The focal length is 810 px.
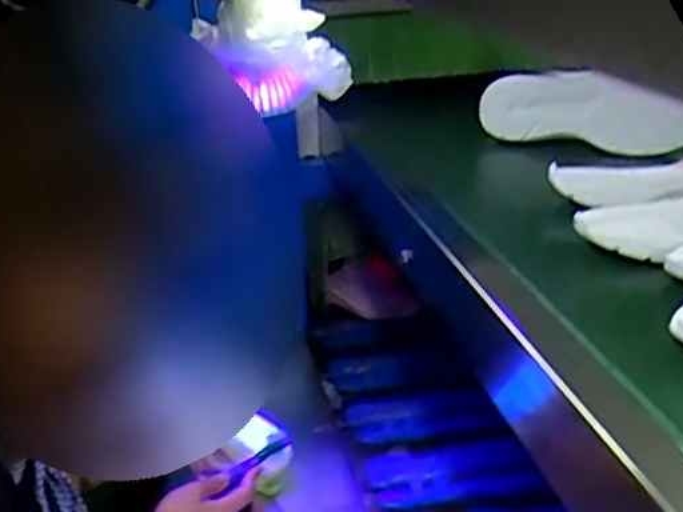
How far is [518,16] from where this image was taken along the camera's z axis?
3.465 feet

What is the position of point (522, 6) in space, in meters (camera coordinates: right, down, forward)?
(0.232, -0.322, 1.046)

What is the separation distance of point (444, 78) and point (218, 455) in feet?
1.747

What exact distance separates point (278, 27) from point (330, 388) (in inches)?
29.94

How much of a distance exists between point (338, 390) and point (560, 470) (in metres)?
0.411

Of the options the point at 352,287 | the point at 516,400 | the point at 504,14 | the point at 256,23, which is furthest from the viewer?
the point at 352,287

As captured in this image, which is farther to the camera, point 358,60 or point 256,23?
point 358,60

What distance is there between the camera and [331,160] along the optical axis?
1.006m

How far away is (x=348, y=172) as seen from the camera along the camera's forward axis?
103.6 cm

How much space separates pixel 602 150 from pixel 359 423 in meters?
0.501

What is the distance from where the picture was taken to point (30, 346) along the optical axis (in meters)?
1.104

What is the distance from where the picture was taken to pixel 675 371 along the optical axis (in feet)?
1.664

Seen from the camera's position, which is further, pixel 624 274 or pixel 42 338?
pixel 42 338

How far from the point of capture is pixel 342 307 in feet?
4.037

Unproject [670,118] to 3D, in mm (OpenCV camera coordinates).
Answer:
(325, -137, 810)

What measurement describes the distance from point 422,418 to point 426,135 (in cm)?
37.7

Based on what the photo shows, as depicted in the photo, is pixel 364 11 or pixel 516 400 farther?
pixel 516 400

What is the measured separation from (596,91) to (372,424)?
53.2cm

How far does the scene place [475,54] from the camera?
3.375 ft

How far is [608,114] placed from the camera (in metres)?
0.824

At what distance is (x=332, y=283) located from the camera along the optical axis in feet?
3.903

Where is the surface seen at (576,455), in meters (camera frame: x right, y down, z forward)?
(0.258, 0.219, 0.893)

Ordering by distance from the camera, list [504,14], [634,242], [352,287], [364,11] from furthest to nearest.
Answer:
[352,287] → [504,14] → [364,11] → [634,242]
